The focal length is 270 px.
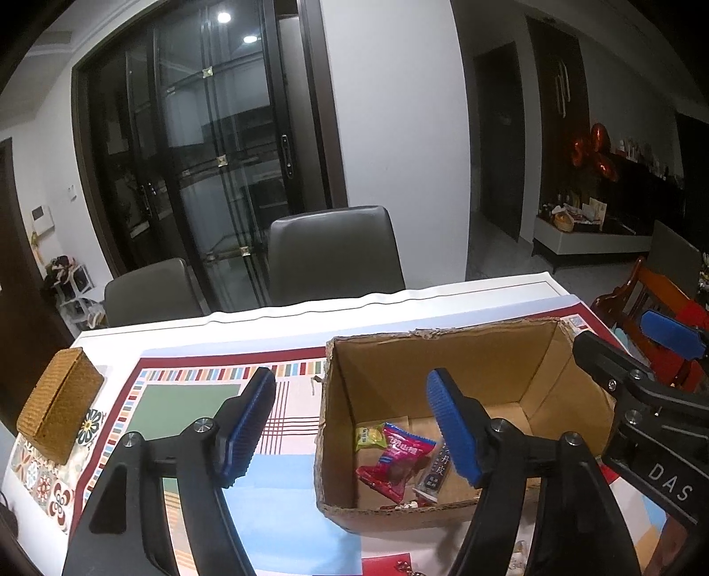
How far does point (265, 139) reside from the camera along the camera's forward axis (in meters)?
1.085

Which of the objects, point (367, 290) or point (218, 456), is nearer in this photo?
point (218, 456)

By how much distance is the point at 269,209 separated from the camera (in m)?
1.297

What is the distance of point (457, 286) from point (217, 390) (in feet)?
1.680

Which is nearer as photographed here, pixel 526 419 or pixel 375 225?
pixel 526 419

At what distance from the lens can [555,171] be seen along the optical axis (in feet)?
5.545

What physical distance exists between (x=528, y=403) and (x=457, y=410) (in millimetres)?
278

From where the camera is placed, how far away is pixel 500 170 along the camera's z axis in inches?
96.86

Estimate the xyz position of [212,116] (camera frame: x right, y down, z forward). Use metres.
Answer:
(-0.683, -0.906, 0.979)

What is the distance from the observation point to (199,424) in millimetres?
72

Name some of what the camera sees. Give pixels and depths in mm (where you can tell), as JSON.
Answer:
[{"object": "floral tile-print cloth", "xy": [40, 479]}, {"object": "patterned mat", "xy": [186, 399], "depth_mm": 376}, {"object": "white table", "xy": [310, 317], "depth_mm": 533}, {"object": "woven wicker box", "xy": [60, 406]}]

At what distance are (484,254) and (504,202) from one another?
2.908ft

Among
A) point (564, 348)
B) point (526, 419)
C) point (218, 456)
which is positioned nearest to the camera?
point (218, 456)

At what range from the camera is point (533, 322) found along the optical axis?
0.219 meters

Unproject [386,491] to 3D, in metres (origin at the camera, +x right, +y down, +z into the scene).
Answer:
(0.036, 0.195, 0.229)

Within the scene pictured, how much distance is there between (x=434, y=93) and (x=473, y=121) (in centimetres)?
238.9

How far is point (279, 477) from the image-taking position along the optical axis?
26.7cm

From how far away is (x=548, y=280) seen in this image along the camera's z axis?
0.537 metres
